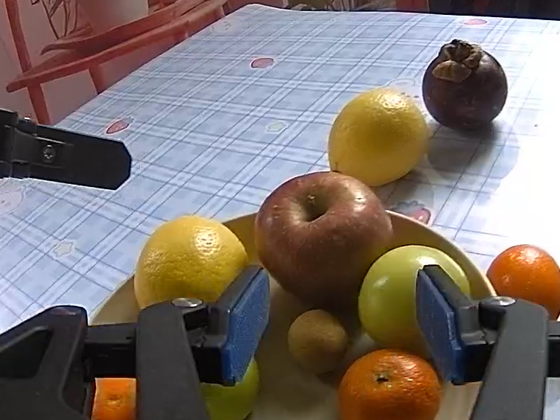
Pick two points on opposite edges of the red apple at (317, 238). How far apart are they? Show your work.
Real size ≈ 5.9 cm
Edges: (286, 290), (355, 178)
Apparent size = √((355 - 286)² + (290 - 178)²) = 132 px
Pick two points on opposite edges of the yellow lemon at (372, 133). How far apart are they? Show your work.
Real size ≈ 5.7 cm
Edges: (336, 118), (423, 155)
Apparent size = √((423 - 336)² + (155 - 118)²) = 95 px
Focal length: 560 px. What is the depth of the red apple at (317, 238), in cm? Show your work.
Distance = focal length · real size / apparent size = 560 · 5.9 / 132 = 25.0 cm
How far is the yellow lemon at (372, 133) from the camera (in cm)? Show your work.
Distance = focal length · real size / apparent size = 560 · 5.7 / 95 = 33.6 cm
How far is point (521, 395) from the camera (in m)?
0.066
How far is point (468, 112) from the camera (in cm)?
35.7
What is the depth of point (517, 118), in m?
0.385
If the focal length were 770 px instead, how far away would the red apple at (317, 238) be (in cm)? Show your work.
Distance = focal length · real size / apparent size = 770 · 5.9 / 132 = 34.4 cm
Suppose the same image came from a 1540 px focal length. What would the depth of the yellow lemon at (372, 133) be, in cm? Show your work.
Distance = focal length · real size / apparent size = 1540 · 5.7 / 95 = 92.4 cm
